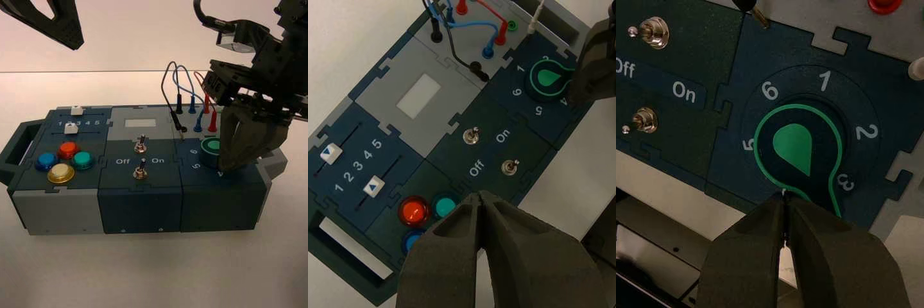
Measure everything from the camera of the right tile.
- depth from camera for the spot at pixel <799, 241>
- Around 10.7 cm
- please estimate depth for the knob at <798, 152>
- Around 12.6 cm
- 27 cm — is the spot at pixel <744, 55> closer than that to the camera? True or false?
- True
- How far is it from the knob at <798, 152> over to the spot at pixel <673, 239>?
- Around 41.9 cm
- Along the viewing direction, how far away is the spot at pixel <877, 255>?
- Around 7.3 cm
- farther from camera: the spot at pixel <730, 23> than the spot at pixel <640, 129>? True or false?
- False
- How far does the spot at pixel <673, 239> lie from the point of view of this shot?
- Around 47.3 cm
